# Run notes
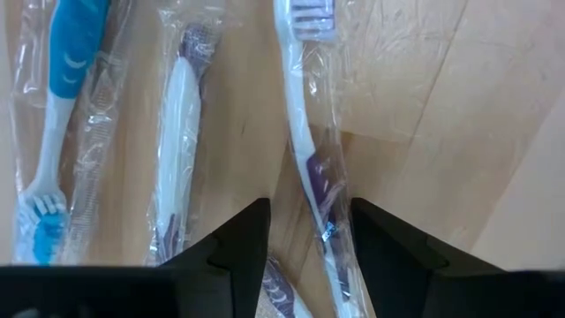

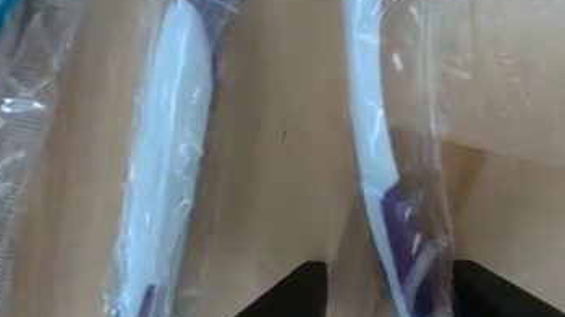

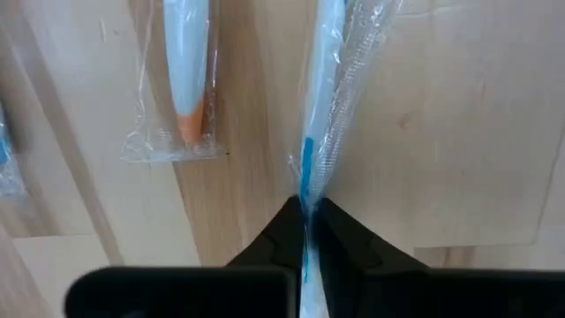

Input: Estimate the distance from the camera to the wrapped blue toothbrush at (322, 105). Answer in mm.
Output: 78 mm
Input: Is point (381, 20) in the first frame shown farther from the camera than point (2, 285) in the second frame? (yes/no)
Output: no
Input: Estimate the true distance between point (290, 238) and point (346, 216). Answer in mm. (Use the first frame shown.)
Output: 23 mm
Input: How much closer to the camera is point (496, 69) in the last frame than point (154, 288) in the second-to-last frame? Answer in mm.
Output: 28 mm
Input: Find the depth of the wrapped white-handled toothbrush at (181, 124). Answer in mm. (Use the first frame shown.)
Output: 92 mm
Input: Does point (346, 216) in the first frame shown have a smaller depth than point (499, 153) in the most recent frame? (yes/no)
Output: no
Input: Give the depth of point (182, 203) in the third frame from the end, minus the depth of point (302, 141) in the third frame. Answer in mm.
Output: 20 mm
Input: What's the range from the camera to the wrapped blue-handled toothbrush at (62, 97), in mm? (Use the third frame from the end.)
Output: 87 mm
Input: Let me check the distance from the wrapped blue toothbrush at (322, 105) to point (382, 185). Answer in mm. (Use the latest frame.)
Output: 32 mm
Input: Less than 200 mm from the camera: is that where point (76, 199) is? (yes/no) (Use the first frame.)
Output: yes
